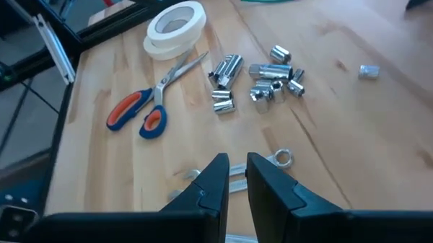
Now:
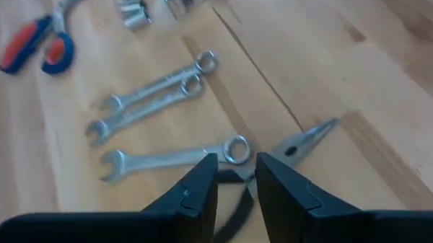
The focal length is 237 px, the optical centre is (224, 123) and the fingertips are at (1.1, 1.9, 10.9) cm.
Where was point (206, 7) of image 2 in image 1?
[285, 107]
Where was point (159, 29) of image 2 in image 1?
[242, 118]
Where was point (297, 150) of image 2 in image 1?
out of view
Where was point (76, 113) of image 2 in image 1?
[160, 177]
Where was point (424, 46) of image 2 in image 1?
out of view
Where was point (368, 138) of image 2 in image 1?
out of view
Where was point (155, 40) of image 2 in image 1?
[238, 126]
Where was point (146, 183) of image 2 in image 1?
out of view
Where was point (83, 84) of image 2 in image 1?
[169, 152]
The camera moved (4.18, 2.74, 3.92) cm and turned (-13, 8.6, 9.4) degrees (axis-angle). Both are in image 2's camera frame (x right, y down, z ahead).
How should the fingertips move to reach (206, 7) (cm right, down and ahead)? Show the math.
Match in image 1: (285, 107)
Lens distortion: small
Without the rotation = (285, 107) rotated by (13, -8.6, -9.4) degrees = (242, 45)
Parallax in y = 45 - 7 = 38 px
Pixels from centre = 45 - 123 = -78 px
Depth = (focal length * move down - pixels from centre * move ahead) / parallax = (237 * 2.74 - (-78) * 3.92) / 38 = (649.38 - (-305.76)) / 38 = 955.14 / 38 = 25.1 cm
Right of the camera ~ -2.0 cm
Down from the camera ~ -12.5 cm
Offset = (right, down, depth) - fingertips = (-2.0, -12.5, 25.1) - (1.1, 1.9, 10.9) = (-3.1, -14.4, 14.2) cm
Between the fingers? no
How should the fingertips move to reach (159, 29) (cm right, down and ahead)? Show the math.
Match in image 1: (242, 118)
Lens distortion: small
Without the rotation = (242, 118) rotated by (13, -8.6, -9.4) degrees = (201, 63)
Parallax in x = 201 - 159 = 42 px
Pixels from centre = 201 - 224 = -23 px
Depth = (focal length * move right - pixels from centre * move ahead) / parallax = (237 * 4.18 - (-23) * 3.92) / 42 = (990.66 - (-90.16)) / 42 = 1080.82 / 42 = 25.7 cm
Right of the camera = (x - centre x) * depth / focal length = (159 - 224) * 25.7 / 237 = -7.0 cm
Down from the camera = (y - centre y) * depth / focal length = (29 - 123) * 25.7 / 237 = -10.2 cm
Offset = (right, down, depth) - fingertips = (-7.0, -10.2, 25.7) - (1.1, 1.9, 10.9) = (-8.1, -12.1, 14.8) cm
Between the fingers? no
